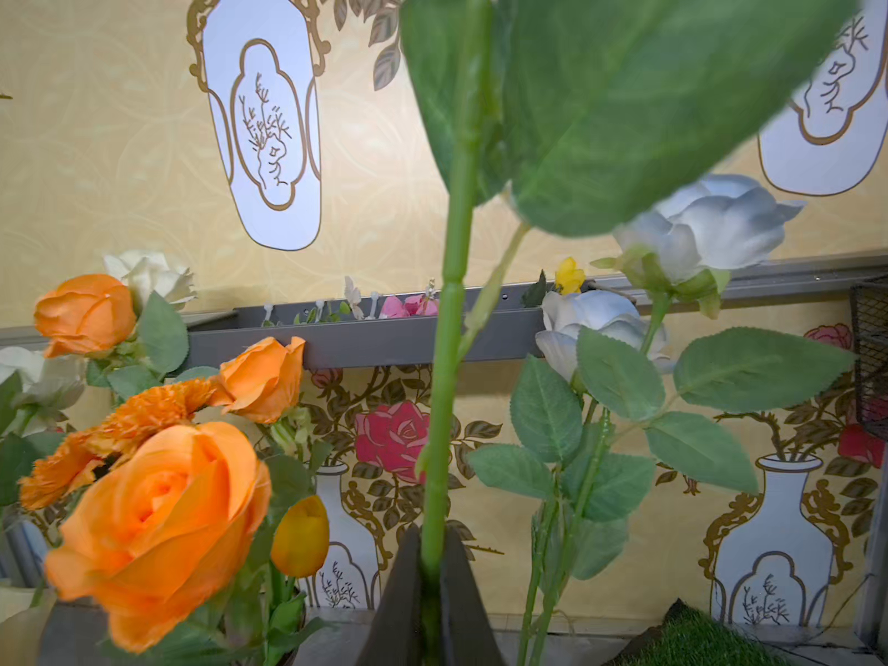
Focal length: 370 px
From which side of the photo should a sideways-moving cover start so that the pale blue-white rose @ 599,311 stays visible longer than the yellow tulip @ 299,544, left or right?
Left.
Starting your eye at the pale blue-white rose @ 599,311 in the image and moving it to the yellow tulip @ 299,544, does your gaze move left or right?
Left.
